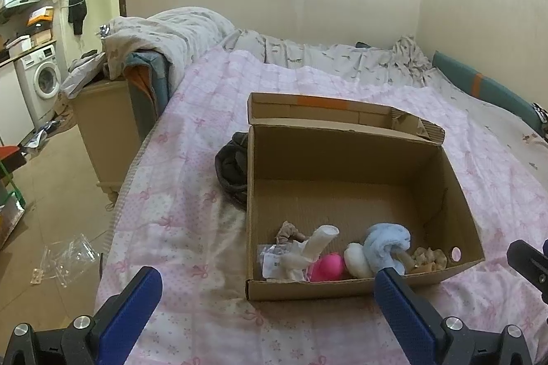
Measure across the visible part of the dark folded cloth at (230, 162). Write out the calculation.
Real size ≈ 10.1 cm
Edge pixels: (230, 201), (231, 138)
Apparent size = √((231 - 230)² + (201 - 138)²) = 63 px
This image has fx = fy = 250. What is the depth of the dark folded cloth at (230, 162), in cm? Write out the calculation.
Distance from the camera = focal length × real size / apparent size = 250 × 10.1 / 63 = 40.1 cm
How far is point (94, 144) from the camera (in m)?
0.804
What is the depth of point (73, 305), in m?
0.662
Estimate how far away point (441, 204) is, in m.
0.310
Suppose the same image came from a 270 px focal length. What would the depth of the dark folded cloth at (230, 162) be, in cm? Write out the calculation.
Distance from the camera = focal length × real size / apparent size = 270 × 10.1 / 63 = 43.3 cm
